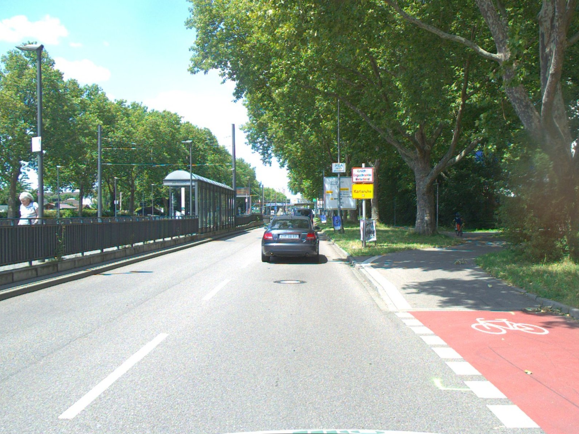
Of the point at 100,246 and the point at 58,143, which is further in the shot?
the point at 58,143

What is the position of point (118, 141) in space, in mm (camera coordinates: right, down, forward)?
(-22140, -9363, 76343)

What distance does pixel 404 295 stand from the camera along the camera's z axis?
11002 mm

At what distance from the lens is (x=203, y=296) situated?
36.1 ft

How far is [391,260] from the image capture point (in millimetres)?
17625

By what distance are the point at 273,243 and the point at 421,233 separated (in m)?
16.6

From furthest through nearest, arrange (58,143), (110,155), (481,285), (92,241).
(110,155) → (58,143) → (92,241) → (481,285)

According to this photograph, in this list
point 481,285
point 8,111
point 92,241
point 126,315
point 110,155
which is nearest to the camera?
point 126,315

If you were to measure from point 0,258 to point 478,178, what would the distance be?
49039 millimetres

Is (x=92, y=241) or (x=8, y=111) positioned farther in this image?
(x=8, y=111)

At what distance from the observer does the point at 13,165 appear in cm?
5679

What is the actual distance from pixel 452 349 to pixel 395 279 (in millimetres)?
6539

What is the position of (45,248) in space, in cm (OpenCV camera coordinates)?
(-533, 65, 1293)

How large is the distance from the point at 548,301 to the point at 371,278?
4.19 m

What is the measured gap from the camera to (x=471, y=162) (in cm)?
5669

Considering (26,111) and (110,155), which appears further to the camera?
(110,155)

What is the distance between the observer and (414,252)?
21.9 metres

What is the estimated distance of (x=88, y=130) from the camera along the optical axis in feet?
207

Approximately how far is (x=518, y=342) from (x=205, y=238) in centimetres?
2513

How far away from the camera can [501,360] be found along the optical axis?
6195 millimetres

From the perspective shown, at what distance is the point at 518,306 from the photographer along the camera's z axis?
32.8 ft

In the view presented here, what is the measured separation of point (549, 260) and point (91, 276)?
11000 mm

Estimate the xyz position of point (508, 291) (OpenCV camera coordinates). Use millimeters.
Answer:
(4265, 1383, 11265)
